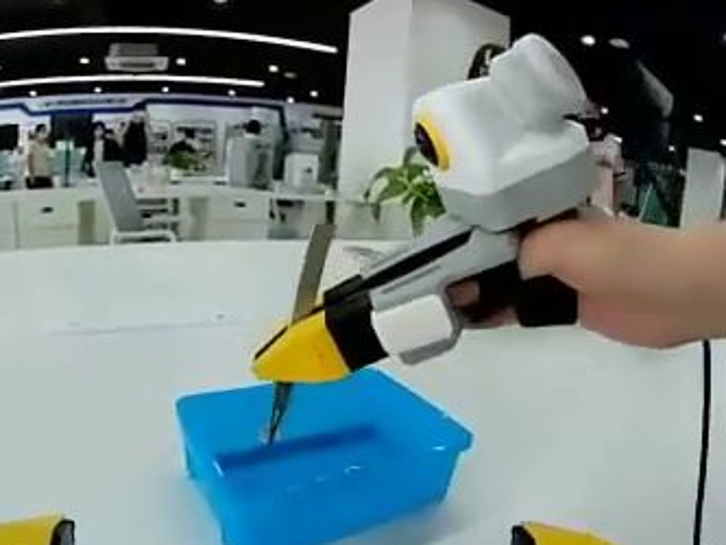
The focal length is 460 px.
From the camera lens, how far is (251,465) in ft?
0.996

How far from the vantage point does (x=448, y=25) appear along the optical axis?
309.9 cm

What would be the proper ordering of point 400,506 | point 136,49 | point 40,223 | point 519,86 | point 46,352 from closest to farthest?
point 519,86 < point 400,506 < point 46,352 < point 40,223 < point 136,49

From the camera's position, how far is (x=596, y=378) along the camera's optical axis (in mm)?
535

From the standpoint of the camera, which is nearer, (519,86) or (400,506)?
(519,86)

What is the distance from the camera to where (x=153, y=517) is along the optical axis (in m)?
0.235

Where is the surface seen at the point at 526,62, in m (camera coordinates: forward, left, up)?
(0.163, -0.068, 0.084)

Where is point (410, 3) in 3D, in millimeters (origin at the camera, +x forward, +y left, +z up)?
(2961, -412, 1978)

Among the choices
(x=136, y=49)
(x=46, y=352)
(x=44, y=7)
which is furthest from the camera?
(x=136, y=49)

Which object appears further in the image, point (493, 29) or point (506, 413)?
point (493, 29)

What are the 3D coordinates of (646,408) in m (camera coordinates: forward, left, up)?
(0.458, -0.345, -0.152)

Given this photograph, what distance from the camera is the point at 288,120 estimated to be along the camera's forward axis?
500.5 cm

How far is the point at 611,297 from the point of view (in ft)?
0.597

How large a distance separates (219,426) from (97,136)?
17.295 ft

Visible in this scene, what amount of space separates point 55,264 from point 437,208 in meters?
0.756

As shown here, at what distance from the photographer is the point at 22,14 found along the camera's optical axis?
3070 millimetres

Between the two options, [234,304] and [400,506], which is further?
[234,304]

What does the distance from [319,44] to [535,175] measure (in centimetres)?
519.2

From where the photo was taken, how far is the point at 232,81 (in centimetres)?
477.5

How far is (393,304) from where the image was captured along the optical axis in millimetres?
188

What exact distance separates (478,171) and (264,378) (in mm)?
135

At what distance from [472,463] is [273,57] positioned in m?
5.245

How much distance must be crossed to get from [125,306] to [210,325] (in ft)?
0.493
